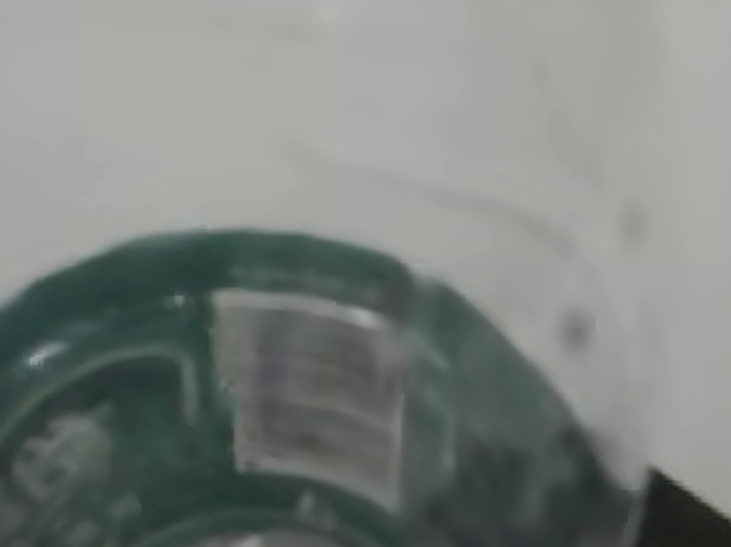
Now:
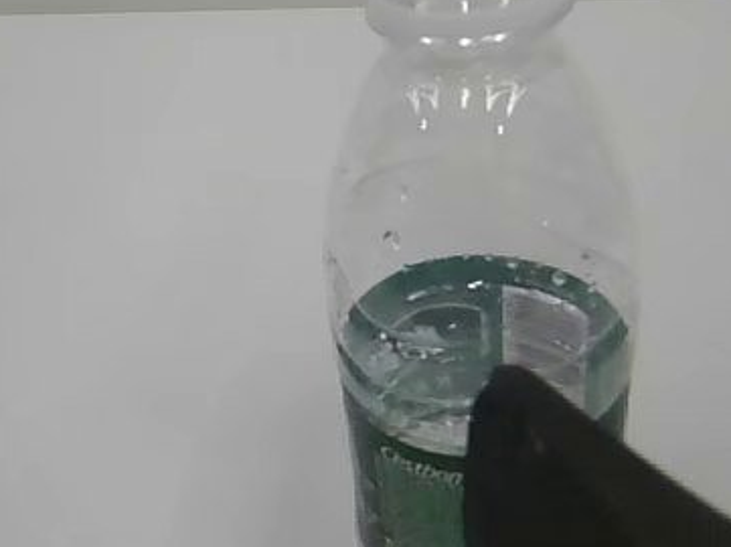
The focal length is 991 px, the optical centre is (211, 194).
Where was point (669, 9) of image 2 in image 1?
out of view
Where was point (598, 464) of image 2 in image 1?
on the gripper
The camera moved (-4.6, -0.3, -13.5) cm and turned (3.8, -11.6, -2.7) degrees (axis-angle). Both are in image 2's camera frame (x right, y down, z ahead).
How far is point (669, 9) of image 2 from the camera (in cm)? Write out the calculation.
Same point in image 1: out of view, so can't triangulate
Estimated depth ≈ 46.4 cm
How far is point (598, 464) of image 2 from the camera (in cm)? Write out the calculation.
Same point in image 1: it moves with the camera, so can't triangulate
Estimated depth ≈ 9.0 cm
